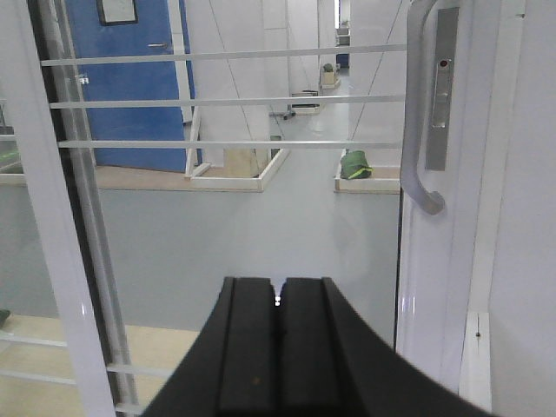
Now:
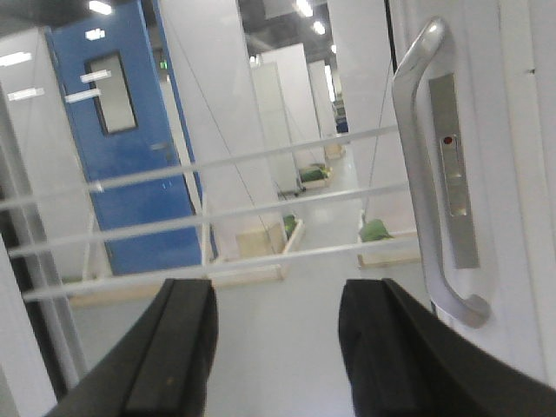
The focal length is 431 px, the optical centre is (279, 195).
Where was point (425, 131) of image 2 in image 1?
[427, 53]
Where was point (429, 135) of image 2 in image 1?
[429, 57]
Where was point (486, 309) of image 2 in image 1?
[441, 203]
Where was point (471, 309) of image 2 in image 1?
[431, 200]
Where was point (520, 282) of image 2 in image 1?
[473, 187]
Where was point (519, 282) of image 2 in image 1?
[472, 187]
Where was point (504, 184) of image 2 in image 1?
[478, 107]
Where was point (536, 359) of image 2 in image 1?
[471, 247]
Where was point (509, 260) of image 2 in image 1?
[468, 168]
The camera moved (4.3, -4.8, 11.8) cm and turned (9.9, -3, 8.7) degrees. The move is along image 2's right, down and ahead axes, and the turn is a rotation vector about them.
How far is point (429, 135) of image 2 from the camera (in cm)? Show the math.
Same point in image 1: (429, 57)
Lens distortion: small
Without the rotation = (429, 57) rotated by (-9.9, 3, -8.7) degrees = (431, 112)
Shift in y = 112 - 135 = -23 px
Pixels from centre = 112 - 195 = -83 px
Depth = (focal length * move down - pixels from centre * move ahead) / shift = (431 * (-4.8) - (-83) * 11.8) / (-23) = (-2068.8 - (-979.4)) / (-23) = -1089.4 / (-23) = 47.4 cm
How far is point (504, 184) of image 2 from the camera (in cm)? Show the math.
Same point in image 1: (478, 107)
Lens distortion: small
Without the rotation = (478, 107) rotated by (-9.9, 3, -8.7) degrees = (490, 151)
Shift in y = 151 - 184 = -33 px
Pixels from centre = 151 - 195 = -44 px
Depth = (focal length * move down - pixels from centre * move ahead) / shift = (431 * (-4.8) - (-44) * 11.8) / (-33) = (-2068.8 - (-519.2)) / (-33) = -1549.6 / (-33) = 47.0 cm
